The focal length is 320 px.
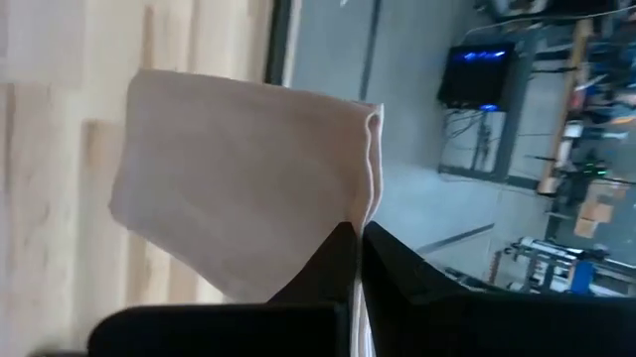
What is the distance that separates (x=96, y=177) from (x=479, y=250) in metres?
3.499

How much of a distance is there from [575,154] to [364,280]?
2.753 m

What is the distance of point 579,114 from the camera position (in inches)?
78.88

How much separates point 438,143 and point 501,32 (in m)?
0.956

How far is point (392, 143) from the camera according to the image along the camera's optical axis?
2.108m

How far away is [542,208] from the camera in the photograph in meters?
3.127

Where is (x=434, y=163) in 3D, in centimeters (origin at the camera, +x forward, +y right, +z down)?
(257.2, 89.6, -13.7)

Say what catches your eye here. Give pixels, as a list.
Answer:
- napkin (238, 178)

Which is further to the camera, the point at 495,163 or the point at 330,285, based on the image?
the point at 495,163

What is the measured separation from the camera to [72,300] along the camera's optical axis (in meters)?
0.300

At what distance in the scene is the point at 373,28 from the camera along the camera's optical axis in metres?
1.846

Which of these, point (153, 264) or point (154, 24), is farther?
point (153, 264)

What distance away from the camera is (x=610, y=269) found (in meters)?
2.749

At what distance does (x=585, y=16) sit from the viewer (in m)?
2.059

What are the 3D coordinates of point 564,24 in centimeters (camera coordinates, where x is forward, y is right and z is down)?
(207.5, 158.1, -102.2)

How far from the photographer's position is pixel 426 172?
99.41 inches

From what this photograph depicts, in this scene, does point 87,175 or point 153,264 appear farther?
point 153,264

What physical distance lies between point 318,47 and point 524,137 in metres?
1.639
